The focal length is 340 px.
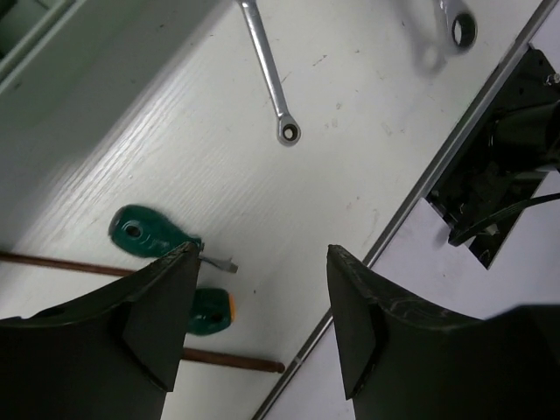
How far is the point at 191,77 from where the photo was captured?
252 mm

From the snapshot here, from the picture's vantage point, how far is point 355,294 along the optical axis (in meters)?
0.098

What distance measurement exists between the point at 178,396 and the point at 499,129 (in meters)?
0.374

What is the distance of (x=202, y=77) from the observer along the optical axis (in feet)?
0.835

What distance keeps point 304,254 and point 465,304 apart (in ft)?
0.643

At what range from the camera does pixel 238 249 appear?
10.82 inches

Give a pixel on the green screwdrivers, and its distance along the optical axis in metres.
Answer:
[149,234], 0.224 metres

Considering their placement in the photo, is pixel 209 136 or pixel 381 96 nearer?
pixel 209 136

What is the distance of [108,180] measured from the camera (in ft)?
0.787

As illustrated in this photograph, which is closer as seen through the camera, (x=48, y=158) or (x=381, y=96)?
(x=48, y=158)

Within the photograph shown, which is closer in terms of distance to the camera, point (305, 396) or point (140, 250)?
point (140, 250)

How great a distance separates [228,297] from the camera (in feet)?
0.820

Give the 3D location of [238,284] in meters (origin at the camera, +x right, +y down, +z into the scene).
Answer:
(-0.028, 0.058, 0.277)

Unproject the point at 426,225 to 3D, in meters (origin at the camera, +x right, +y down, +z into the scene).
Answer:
(0.148, 0.011, 0.330)

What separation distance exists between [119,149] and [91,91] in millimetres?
42

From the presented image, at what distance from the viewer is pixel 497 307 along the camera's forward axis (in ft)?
1.231

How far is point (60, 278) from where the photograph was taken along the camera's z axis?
235 mm

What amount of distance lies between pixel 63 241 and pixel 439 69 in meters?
0.352
